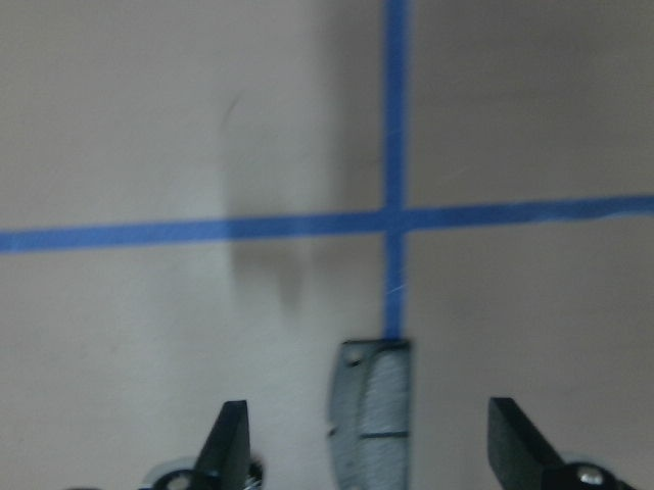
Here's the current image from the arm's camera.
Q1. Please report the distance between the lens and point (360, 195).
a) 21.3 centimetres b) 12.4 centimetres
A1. a

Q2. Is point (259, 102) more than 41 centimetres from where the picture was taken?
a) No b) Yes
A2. a

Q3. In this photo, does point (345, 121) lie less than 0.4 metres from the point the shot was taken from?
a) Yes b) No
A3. a

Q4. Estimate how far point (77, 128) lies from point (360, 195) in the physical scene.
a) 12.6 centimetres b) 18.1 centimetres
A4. a

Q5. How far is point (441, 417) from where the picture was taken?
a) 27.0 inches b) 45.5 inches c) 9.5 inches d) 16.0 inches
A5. c

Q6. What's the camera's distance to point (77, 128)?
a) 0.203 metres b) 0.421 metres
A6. a

